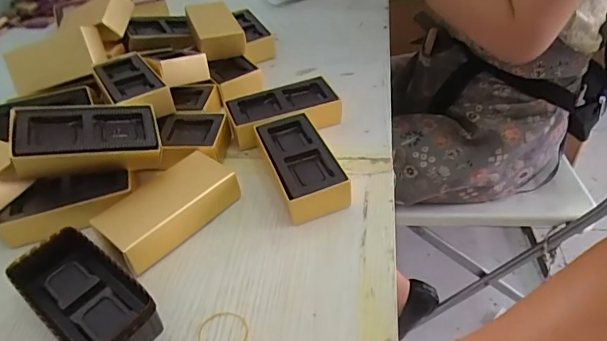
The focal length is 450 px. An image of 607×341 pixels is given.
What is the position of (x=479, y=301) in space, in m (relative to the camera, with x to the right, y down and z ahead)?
(0.420, 0.312, 1.066)

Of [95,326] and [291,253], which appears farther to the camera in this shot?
[291,253]

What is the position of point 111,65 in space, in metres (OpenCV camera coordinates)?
(-0.220, -0.120, 0.512)

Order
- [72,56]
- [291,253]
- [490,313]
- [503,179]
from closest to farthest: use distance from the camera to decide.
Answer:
[291,253], [72,56], [503,179], [490,313]

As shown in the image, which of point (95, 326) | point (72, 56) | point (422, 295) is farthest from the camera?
point (422, 295)

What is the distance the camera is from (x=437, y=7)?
1.970 ft

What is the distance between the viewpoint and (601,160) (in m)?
1.33

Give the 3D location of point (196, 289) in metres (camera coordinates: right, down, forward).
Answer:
(-0.083, 0.092, 0.347)

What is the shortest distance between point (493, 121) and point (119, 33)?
0.55 m

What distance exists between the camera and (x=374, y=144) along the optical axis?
0.45 metres

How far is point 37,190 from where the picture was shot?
0.40m

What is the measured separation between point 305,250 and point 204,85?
248 mm

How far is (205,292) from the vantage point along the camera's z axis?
34.4 centimetres

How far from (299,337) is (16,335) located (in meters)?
0.21

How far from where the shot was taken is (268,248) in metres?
0.37

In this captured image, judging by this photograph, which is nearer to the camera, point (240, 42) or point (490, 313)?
point (240, 42)

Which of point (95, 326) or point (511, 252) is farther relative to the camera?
point (511, 252)

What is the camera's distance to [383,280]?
1.112ft

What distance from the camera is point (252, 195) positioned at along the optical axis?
1.370ft

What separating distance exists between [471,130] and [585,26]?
206mm

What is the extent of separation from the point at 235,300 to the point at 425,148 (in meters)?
0.48

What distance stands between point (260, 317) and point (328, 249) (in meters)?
0.08

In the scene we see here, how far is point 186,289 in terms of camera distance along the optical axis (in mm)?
347
